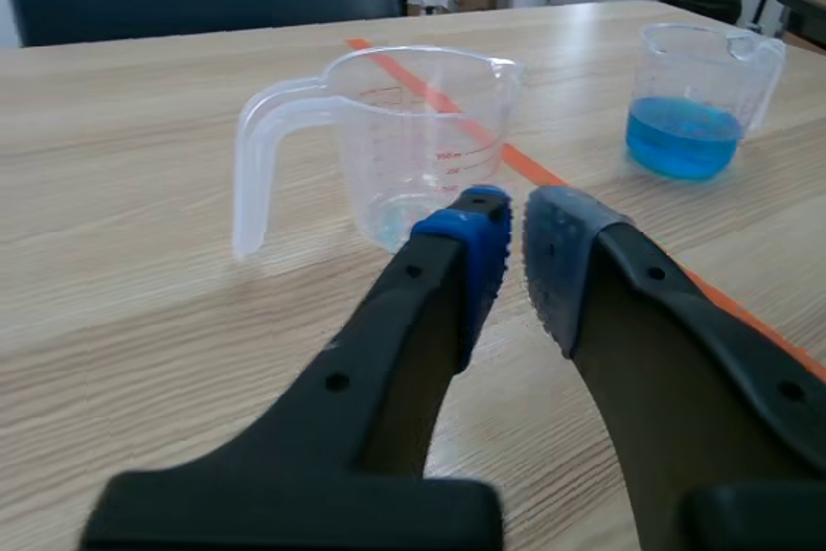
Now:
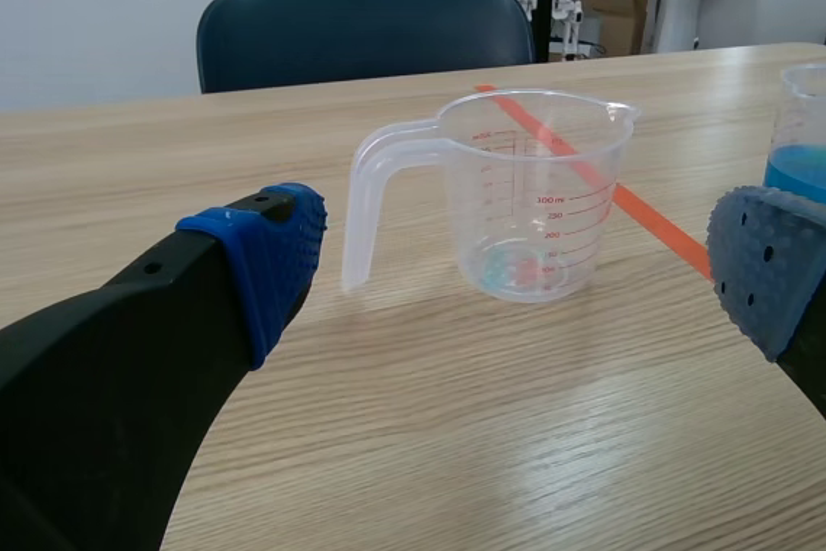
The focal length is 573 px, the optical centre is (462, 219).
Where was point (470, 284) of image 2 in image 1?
[366, 242]
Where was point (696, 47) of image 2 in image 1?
[549, 1]
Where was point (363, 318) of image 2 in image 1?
[260, 284]
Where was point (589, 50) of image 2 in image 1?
[447, 2]
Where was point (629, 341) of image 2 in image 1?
[521, 283]
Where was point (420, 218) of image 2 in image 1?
[306, 178]
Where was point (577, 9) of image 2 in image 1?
out of view
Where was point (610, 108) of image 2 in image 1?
[495, 64]
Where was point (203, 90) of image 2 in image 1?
[24, 43]
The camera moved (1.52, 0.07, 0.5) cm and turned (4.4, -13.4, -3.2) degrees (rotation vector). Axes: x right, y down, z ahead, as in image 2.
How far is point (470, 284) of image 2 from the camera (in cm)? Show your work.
Same point in image 1: (366, 242)
Lens distortion: small
With the camera's turn undone = (366, 242) rotated by (-4.4, 13.4, 3.2) degrees = (498, 284)
Shift in x = 498 − 470 = 28 px
Pixels from centre = 498 − 462 = 36 px
Depth = (focal length × move right − pixels from centre × move ahead) ÷ shift = (573 × 1.52 − 36 × 0.5) ÷ 28 = (870.96 − 18) ÷ 28 = 852.96 ÷ 28 = 30.5 cm
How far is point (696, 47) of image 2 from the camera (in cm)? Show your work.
Same point in image 1: (549, 1)
Lens distortion: small
With the camera's turn undone = (549, 1) rotated by (-4.4, 13.4, 3.2) degrees = (701, 47)
Shift in x = 701 − 696 = 5 px, too small to triangulate
Depth by eye ≈ 273.3 cm
